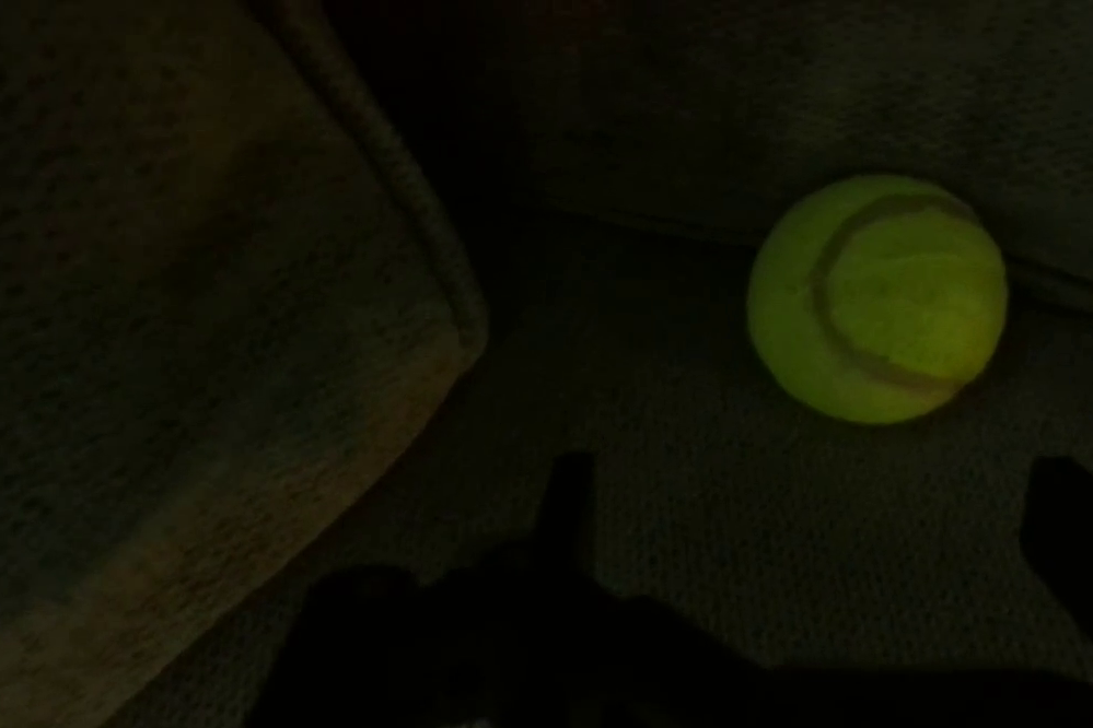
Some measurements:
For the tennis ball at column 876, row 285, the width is 6 cm.
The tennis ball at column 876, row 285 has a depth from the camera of 18 cm.
